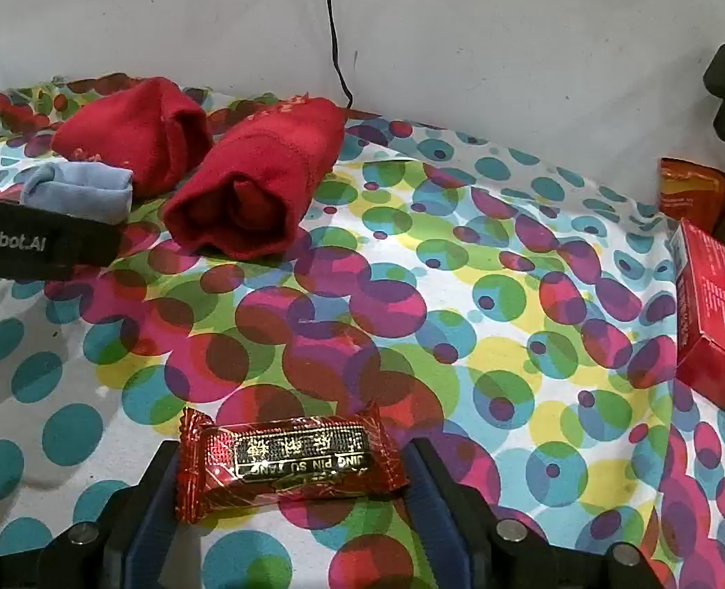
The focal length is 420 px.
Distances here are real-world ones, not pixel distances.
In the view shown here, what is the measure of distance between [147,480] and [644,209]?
339 mm

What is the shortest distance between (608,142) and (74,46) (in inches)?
16.95

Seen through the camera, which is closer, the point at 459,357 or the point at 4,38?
the point at 459,357

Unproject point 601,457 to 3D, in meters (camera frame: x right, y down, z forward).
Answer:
(0.088, 0.054, 0.127)

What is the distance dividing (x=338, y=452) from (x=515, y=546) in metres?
0.05

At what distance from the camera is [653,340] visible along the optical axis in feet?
0.51

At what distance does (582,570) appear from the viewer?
6.4 cm

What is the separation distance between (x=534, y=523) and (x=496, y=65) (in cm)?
26.0

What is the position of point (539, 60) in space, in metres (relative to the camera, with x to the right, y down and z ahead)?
(0.122, -0.155, 0.233)

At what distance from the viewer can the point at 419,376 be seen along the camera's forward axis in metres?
0.15

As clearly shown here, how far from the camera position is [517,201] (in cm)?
23.5

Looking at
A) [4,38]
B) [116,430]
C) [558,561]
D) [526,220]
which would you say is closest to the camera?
[558,561]

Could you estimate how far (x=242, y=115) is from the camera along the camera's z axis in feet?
0.89

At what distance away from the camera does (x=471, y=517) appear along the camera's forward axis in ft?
0.26

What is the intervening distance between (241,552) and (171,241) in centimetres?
14.2

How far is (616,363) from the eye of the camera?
15.9cm

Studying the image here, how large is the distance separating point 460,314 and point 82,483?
151 mm

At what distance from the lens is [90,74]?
27.9cm

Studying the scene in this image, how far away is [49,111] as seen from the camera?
29.3cm

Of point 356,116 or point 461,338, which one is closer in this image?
point 461,338

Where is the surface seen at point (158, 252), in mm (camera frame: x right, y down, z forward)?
(-92, -21, 178)

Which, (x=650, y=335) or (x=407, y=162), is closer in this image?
(x=650, y=335)

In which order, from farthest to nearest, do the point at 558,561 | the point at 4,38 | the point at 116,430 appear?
the point at 4,38 > the point at 116,430 > the point at 558,561
